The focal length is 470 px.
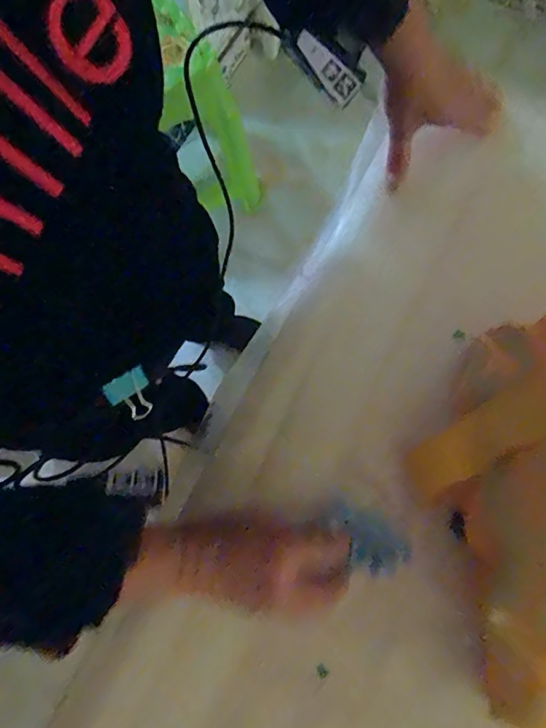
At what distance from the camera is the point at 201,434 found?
0.418 metres

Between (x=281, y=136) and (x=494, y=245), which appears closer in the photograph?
(x=281, y=136)

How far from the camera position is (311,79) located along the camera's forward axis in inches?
15.03

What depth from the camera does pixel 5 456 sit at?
0.344 meters

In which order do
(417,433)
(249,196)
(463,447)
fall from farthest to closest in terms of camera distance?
(249,196), (417,433), (463,447)

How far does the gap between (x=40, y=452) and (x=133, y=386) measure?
85 mm

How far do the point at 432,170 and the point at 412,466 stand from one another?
0.955 feet

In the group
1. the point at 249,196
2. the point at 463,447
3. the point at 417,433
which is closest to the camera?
the point at 463,447

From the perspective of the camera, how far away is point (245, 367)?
449 mm

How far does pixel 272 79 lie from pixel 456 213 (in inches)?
8.67

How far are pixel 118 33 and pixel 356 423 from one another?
33.8 cm

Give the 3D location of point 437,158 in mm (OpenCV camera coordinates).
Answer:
(163, -203, 467)

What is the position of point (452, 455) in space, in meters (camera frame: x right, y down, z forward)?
(0.145, 0.074, 0.381)

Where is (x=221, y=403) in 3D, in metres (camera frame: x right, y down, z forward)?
(-0.048, 0.036, 0.434)

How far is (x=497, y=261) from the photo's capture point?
0.467m

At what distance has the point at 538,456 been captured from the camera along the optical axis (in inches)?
12.84

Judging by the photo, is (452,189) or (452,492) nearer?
(452,492)

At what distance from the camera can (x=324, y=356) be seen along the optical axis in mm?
462

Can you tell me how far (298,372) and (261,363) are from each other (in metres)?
0.037

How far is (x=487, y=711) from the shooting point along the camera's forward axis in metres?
0.351

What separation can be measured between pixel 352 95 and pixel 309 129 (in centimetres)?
4.3

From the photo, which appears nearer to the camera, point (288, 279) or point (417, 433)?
point (417, 433)

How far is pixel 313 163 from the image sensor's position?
1.389 ft
